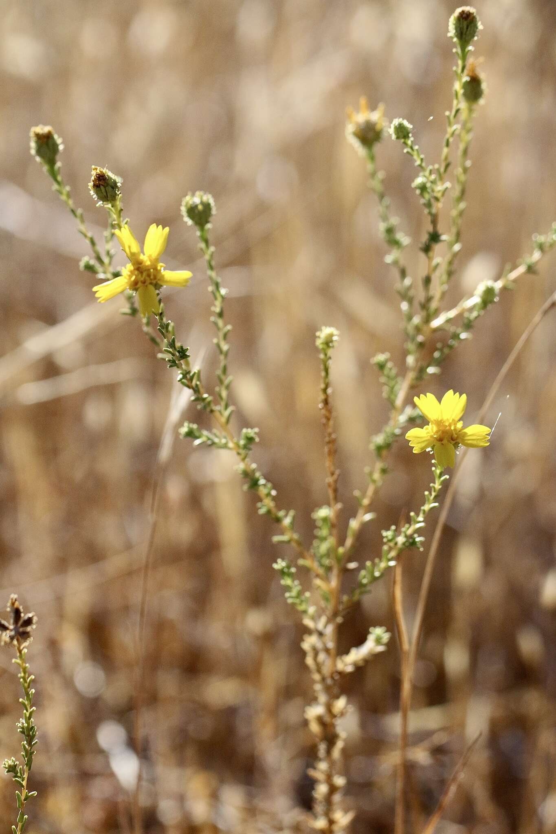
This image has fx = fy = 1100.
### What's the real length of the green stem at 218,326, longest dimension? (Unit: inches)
1.1 in

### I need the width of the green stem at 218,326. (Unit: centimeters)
0.2 cm

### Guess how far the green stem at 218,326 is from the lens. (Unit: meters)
0.160 m

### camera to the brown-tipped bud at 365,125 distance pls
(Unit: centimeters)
17.9 cm

